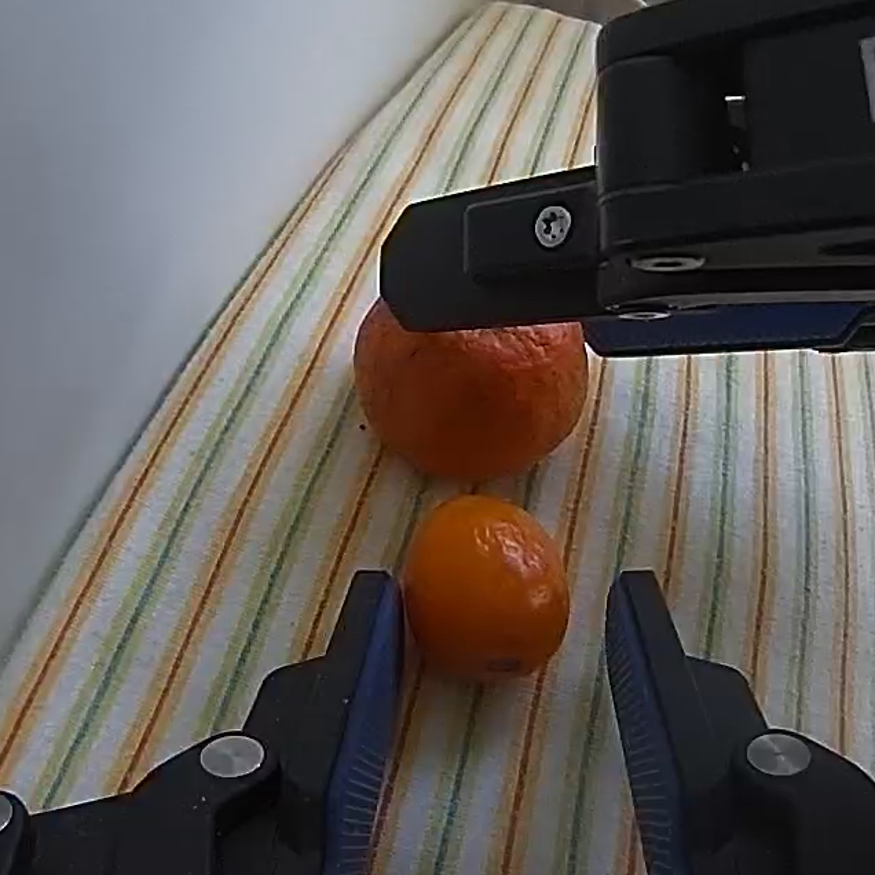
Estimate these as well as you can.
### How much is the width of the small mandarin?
Around 0.9 inches

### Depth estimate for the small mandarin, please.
Around 4.5 inches

